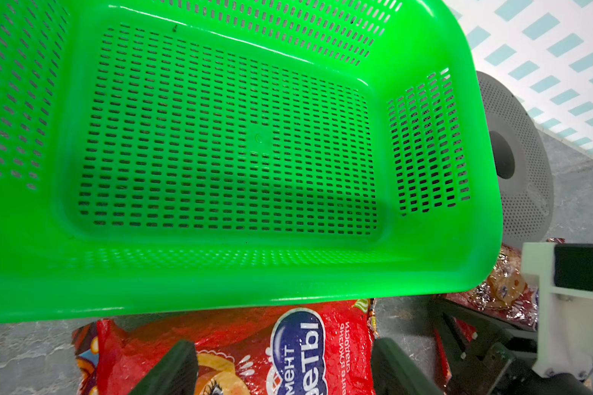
Relative to the gripper's fingertips, which is farther away, the green basket at (x=192, y=149) or the red candy bag at (x=285, y=380)? Answer: the green basket
The green basket at (x=192, y=149) stays put; if you carried the grey spool at (x=520, y=156) there, would you move it right or left across the image? Answer: left
Does moving the red candy bag at (x=285, y=380) to where the grey spool at (x=520, y=156) is mean moving it farther from the camera or closer to the camera? Answer: farther
Which vertical direction in the image is the grey spool at (x=520, y=156) from the red candy bag at (x=285, y=380)? Answer up or down. Answer: up
